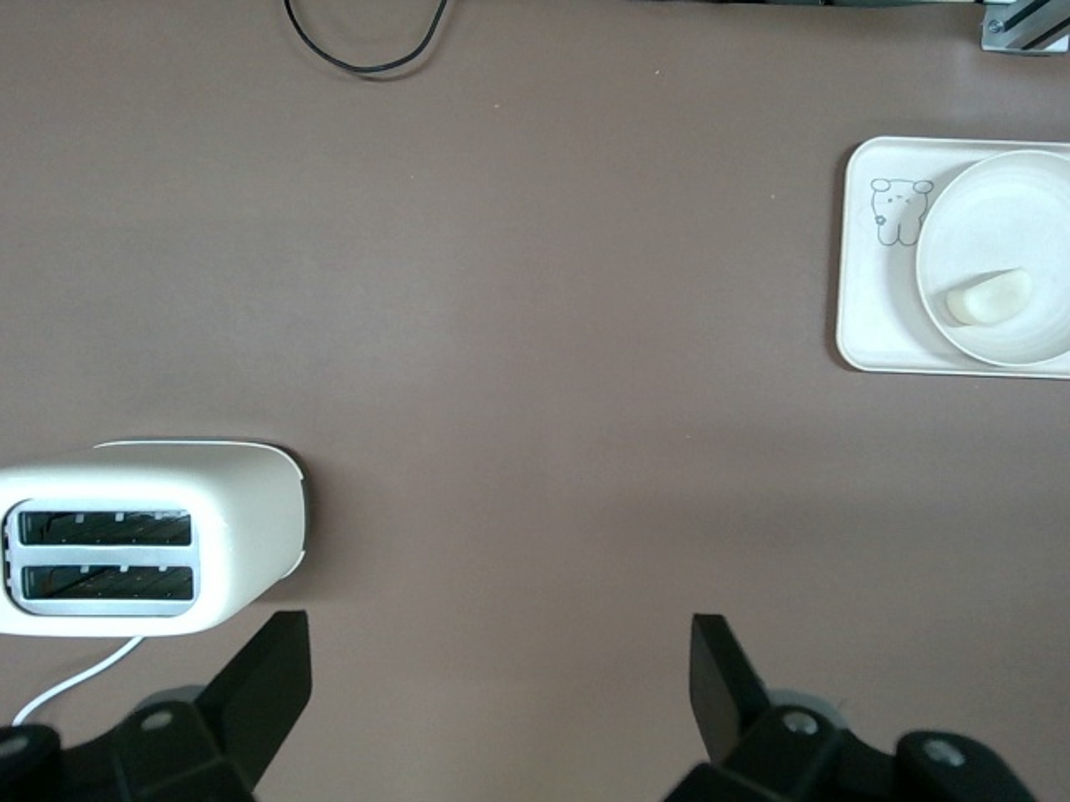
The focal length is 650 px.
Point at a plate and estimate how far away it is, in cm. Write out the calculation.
Pixel: (1000, 218)
Edge pixels: (993, 157), (993, 363)
Size in the image = 363 - 157 = 206 px
Physical size ≈ 19.4 cm
Distance = focal length · physical size / size in the image = 650 · 19.4 / 206 = 61.2 cm
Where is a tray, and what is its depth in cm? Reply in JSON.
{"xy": [896, 174], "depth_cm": 61.2}
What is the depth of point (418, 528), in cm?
63.8
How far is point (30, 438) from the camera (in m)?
0.632
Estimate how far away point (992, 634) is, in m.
0.645
